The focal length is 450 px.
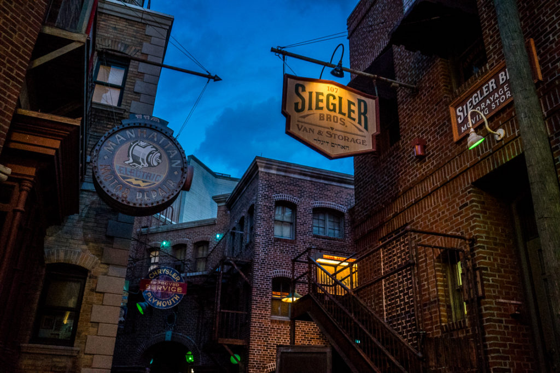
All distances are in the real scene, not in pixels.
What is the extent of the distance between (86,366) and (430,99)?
8376 mm

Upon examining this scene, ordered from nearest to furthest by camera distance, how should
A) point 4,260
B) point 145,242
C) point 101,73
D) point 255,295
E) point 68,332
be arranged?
1. point 4,260
2. point 68,332
3. point 101,73
4. point 255,295
5. point 145,242

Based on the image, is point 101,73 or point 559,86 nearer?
point 559,86

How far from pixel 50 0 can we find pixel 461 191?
6.97 metres

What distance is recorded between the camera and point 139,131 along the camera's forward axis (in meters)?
9.38

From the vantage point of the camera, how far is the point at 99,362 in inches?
357

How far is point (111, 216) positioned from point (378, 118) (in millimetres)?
6271

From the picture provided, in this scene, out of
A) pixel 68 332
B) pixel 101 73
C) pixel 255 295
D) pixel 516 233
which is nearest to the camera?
pixel 516 233

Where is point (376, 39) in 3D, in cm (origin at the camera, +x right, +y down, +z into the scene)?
(230, -352, 1083)

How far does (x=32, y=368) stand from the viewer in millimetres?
8461

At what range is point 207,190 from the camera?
36.8m

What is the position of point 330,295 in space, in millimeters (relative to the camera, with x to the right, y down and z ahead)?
(912, 1994, 8273)

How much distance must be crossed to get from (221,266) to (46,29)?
1449cm

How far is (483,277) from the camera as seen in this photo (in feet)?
20.5

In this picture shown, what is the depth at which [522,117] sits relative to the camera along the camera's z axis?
435cm

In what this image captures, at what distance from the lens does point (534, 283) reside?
6.24 metres

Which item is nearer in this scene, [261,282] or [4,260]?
[4,260]

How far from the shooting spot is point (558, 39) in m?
5.82

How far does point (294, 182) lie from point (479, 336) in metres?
15.7

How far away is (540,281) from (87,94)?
7796 mm

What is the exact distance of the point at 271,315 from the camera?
60.6ft

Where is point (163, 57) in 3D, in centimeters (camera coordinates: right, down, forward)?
(-326, -362, 1267)

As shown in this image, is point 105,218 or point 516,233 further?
point 105,218
